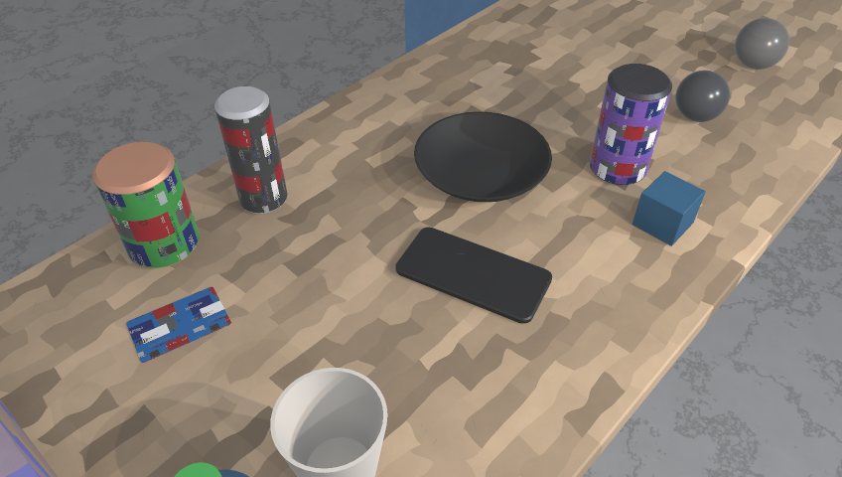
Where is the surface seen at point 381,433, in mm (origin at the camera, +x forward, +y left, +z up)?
(490, 28, -137)

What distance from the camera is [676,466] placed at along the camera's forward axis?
5.050 feet

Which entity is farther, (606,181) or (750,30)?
(750,30)

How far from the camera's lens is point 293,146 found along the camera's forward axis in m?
0.845

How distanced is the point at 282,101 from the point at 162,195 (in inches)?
75.65

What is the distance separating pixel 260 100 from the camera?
68.1 centimetres

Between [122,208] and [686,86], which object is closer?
[122,208]

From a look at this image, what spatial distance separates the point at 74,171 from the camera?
88.27 inches

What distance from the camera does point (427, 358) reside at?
0.632 m

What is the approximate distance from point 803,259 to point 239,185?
1.767 meters

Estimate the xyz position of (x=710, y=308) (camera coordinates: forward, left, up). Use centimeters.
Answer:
(67.1, -27.8, -6.7)

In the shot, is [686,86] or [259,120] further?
[686,86]

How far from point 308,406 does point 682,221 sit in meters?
0.416

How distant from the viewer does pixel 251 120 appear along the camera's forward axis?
673mm

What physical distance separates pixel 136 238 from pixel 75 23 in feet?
8.725

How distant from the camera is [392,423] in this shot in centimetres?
58.7

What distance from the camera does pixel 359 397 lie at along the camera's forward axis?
1.761ft
